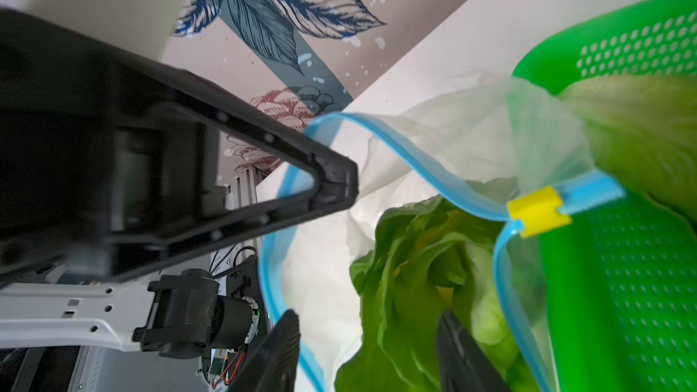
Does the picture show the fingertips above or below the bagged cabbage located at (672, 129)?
below
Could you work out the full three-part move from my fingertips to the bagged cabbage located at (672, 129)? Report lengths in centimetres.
right by 21.5 centimeters, up by 2.2 centimeters, forward by 12.4 centimeters
